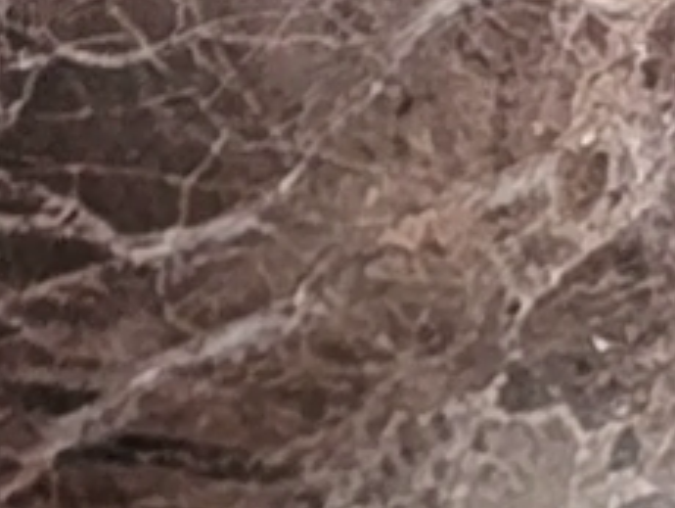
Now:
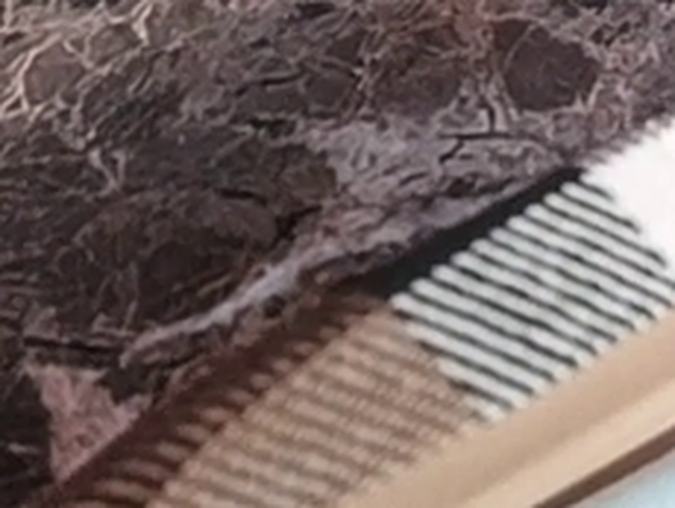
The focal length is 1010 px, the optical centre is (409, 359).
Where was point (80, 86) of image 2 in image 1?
out of view
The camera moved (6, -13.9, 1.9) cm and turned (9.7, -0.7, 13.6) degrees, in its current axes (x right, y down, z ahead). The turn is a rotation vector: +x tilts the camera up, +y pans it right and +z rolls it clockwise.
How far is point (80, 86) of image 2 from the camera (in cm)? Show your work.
Match in image 1: out of view, so can't triangulate
Depth ≈ 13.0 cm
